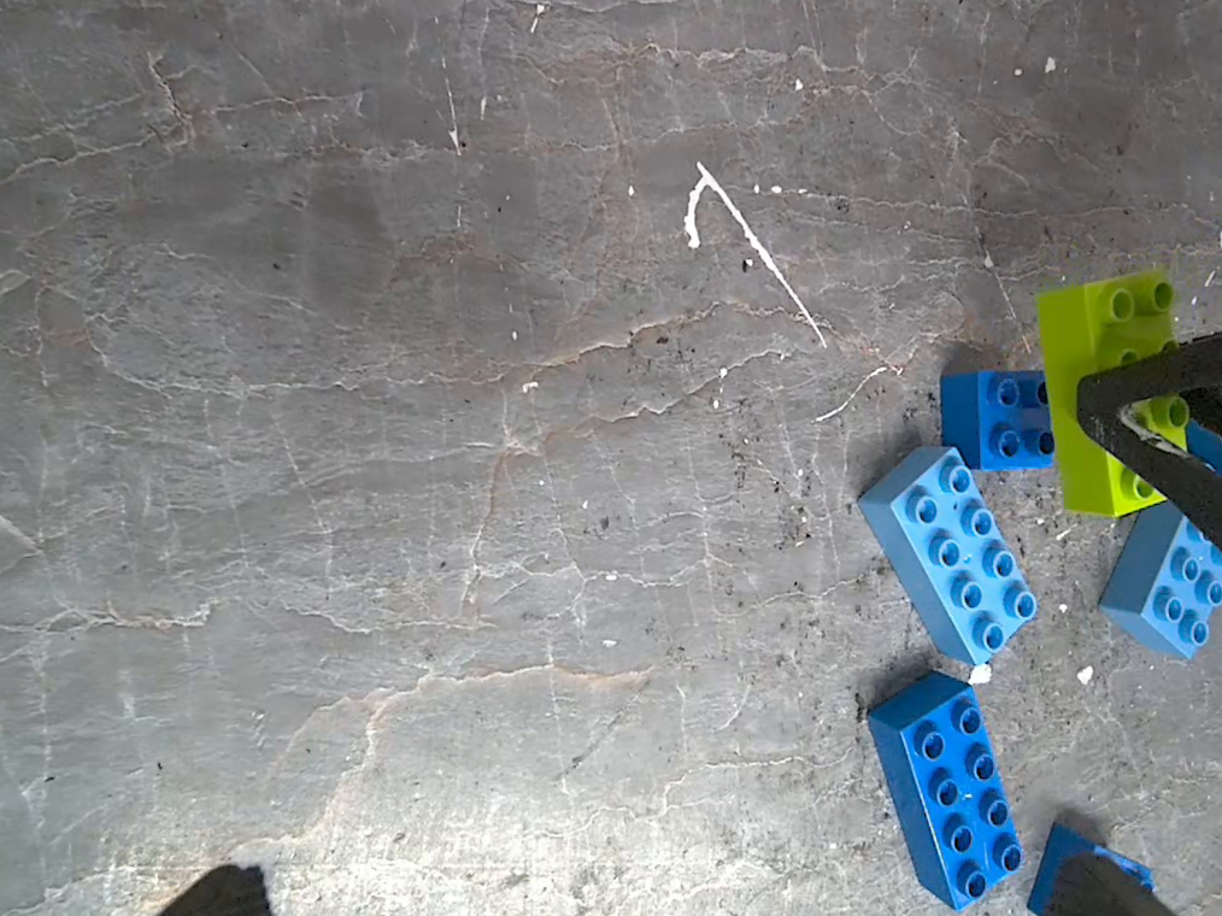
In this photo, of the lime-green long lego brick near (1105,322) and the blue square studded brick near (992,403), the one closer to the camera is the lime-green long lego brick.
The z-distance from the camera to the small blue brick near (928,728) is 10 inches.
